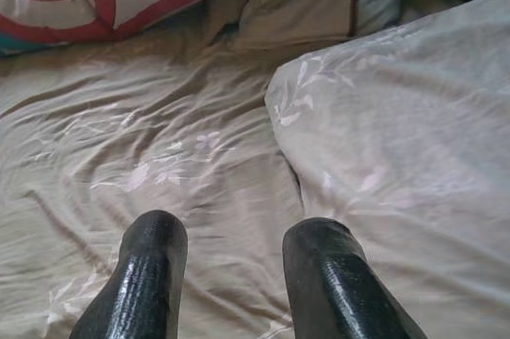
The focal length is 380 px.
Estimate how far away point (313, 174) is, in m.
0.416
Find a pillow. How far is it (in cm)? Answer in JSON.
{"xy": [282, 15], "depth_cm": 70.6}
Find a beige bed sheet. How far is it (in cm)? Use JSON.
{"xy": [33, 156], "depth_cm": 71.1}
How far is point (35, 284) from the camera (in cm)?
54.3
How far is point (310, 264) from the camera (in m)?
0.080
